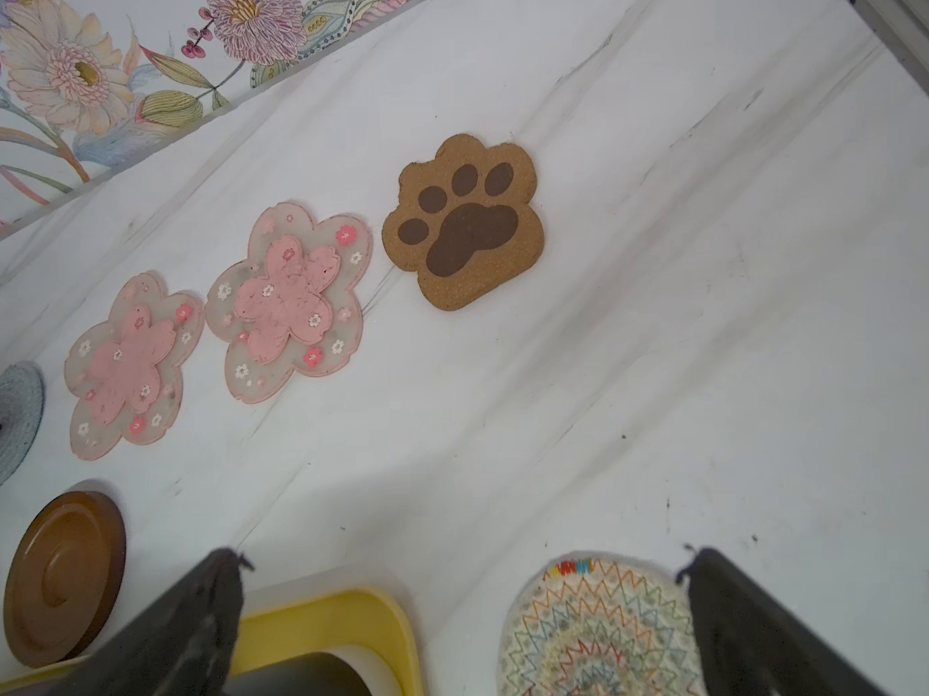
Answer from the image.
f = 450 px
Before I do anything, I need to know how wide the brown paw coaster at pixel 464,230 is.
4.5 in
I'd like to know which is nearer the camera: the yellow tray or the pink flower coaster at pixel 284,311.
The yellow tray
